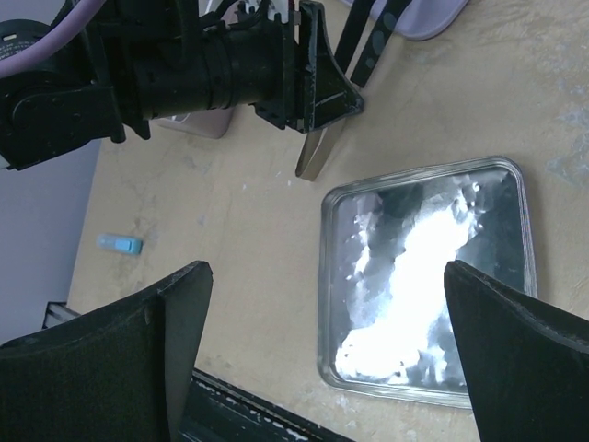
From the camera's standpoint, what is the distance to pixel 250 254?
469 millimetres

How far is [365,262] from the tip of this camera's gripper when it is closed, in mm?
222

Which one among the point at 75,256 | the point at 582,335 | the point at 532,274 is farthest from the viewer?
the point at 75,256

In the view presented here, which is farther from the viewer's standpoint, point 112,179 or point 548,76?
point 112,179

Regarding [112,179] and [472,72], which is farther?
[112,179]

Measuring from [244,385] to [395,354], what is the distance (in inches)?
7.52

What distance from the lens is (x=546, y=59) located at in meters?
0.29

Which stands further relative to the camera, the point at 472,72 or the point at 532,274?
the point at 472,72

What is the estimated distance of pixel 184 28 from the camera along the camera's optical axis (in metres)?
0.26

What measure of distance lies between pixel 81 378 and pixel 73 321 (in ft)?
0.08

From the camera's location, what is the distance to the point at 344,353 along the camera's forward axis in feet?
1.18

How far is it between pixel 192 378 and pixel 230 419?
0.08m

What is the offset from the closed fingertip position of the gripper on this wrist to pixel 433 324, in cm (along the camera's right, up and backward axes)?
(10.0, -6.6, -16.4)

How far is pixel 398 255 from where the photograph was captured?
343mm

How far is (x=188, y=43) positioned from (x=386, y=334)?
0.881 ft

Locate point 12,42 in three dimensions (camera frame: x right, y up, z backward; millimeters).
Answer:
(-164, 104, -249)

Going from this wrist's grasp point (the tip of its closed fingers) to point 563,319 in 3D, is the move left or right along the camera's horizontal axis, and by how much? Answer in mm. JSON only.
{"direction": "right", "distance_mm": 48}

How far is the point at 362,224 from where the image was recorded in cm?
37.2

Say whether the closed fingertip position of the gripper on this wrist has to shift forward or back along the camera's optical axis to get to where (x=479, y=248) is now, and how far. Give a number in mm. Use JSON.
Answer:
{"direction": "forward", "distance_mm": 150}

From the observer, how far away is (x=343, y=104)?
372 millimetres

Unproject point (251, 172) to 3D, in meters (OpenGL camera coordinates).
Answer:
(-0.050, 0.058, -0.491)

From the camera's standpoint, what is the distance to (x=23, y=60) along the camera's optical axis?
216mm

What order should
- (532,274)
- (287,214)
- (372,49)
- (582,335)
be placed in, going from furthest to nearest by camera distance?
(287,214), (372,49), (532,274), (582,335)

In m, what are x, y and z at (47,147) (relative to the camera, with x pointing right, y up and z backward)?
(-0.152, 0.045, -0.261)

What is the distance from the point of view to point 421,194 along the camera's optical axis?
0.34 metres

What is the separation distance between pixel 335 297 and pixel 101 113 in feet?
0.79

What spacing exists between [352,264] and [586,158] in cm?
20.5
